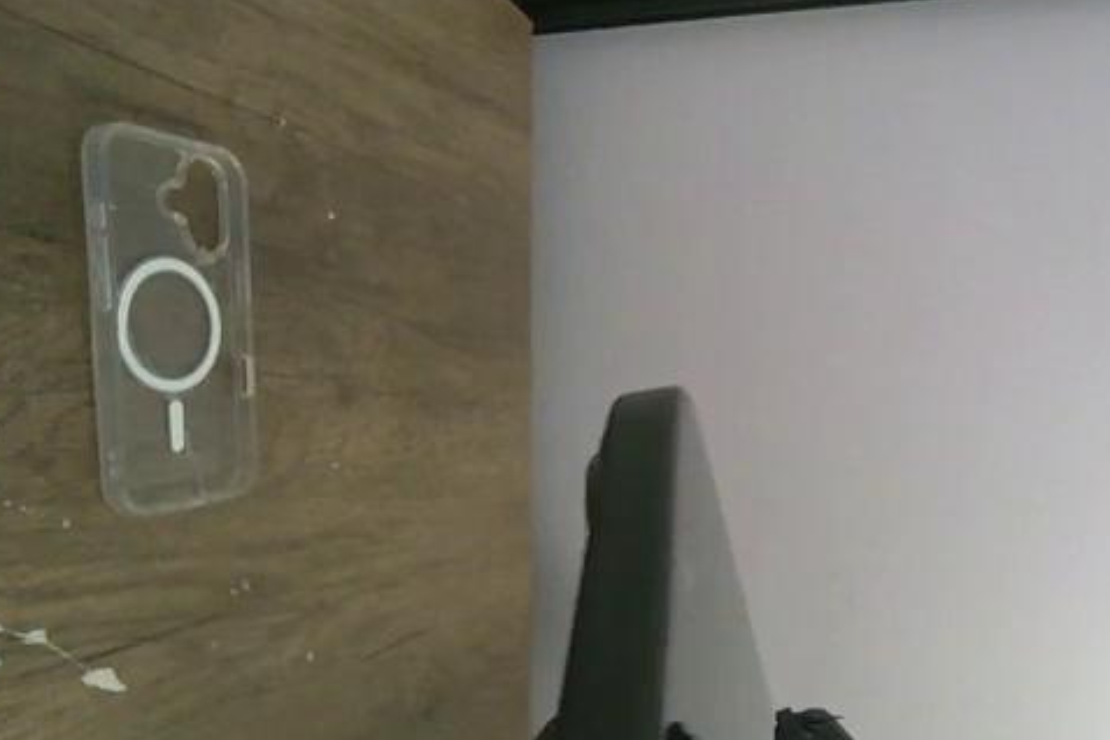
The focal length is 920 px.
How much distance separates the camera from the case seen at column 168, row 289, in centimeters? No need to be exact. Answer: Roughly 37 centimeters
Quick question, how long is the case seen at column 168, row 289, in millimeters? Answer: Roughly 154 millimeters
